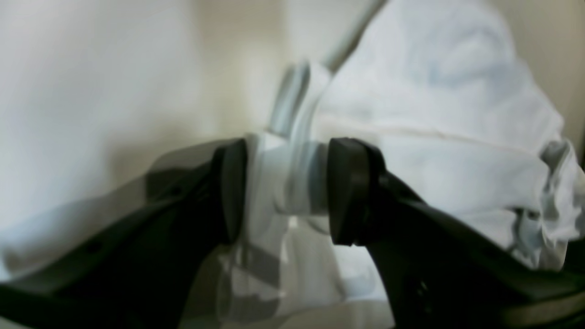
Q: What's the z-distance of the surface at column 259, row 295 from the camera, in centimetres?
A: I'd estimate 11.7 centimetres.
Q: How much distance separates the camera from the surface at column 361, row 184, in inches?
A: The camera is 3.3 inches from the surface at column 361, row 184.
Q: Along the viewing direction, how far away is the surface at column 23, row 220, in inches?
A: The depth is 3.3 inches.
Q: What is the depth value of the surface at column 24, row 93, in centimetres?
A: It's roughly 7.9 centimetres from the lens.
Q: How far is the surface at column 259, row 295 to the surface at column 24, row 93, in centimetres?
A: They're about 11.7 centimetres apart.
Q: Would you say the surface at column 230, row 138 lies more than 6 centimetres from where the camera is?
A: Yes
